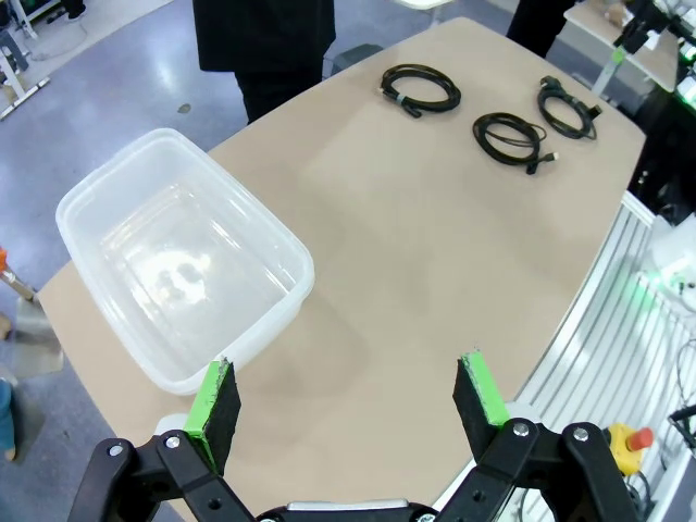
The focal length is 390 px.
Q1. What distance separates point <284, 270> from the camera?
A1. Estimated at 47.4cm.

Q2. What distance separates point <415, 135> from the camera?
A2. Estimated at 66.2cm.

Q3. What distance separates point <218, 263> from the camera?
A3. Estimated at 52.1cm.

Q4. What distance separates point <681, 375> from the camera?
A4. Estimated at 62.3cm.

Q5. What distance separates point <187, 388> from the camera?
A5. Estimated at 33.9cm.

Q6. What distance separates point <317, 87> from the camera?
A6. Estimated at 71.0cm.

